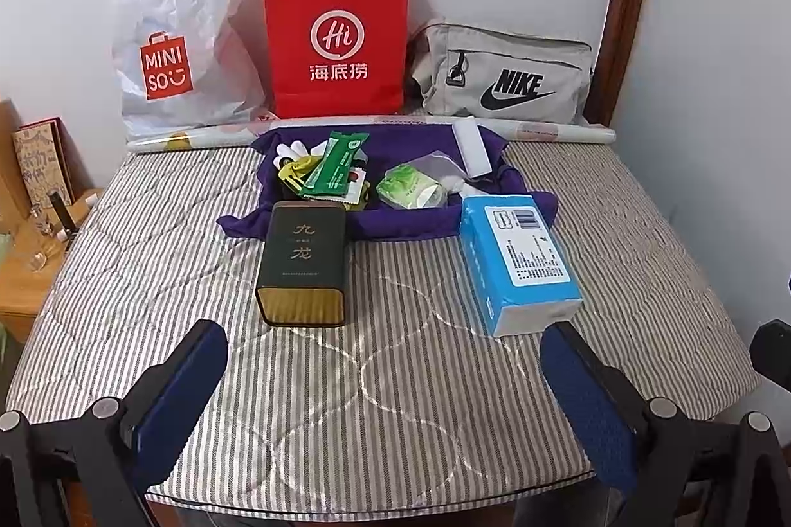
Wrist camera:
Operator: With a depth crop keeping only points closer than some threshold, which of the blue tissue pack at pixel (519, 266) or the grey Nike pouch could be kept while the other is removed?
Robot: The blue tissue pack.
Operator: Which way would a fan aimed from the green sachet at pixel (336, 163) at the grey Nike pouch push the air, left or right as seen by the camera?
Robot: Right.
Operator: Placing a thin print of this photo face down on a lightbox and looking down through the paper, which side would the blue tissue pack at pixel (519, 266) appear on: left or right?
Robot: Left.
